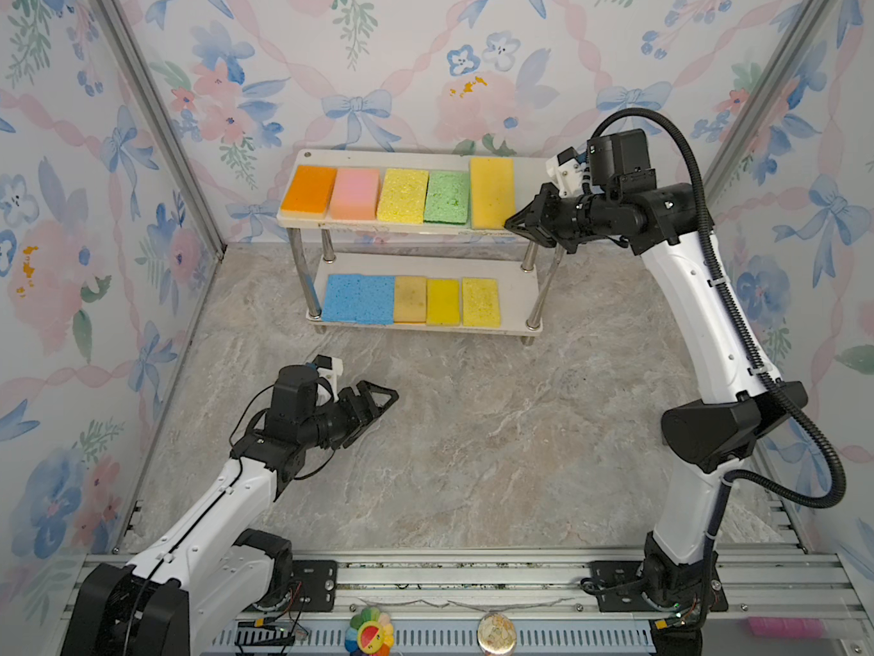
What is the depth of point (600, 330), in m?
1.07
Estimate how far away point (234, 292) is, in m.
1.14
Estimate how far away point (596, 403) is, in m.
0.96
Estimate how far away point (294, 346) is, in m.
1.04
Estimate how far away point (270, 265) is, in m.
1.20
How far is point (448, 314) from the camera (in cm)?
99.5
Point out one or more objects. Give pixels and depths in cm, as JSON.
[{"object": "yellow sponge", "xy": [409, 291], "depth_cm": 102.9}, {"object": "bright yellow scouring sponge", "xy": [444, 298], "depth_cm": 102.6}, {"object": "blue sponge front", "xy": [377, 290], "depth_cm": 104.3}, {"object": "yellow sponge under shelf", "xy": [482, 297], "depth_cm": 103.5}, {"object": "blue sponge near shelf", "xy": [350, 298], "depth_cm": 102.8}]
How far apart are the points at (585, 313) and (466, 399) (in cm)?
36.1
